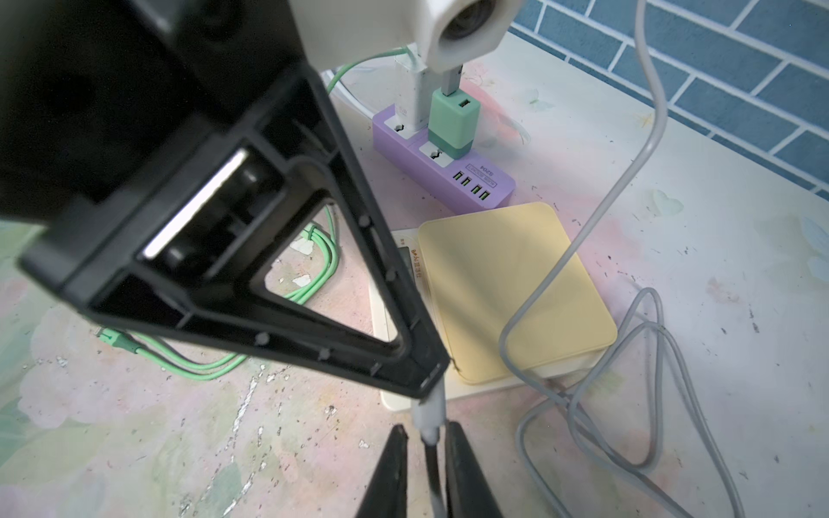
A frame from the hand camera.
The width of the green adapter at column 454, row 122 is 46 mm.
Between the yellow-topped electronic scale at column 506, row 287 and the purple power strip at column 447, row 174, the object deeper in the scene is the purple power strip.
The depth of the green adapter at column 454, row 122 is 261 mm.
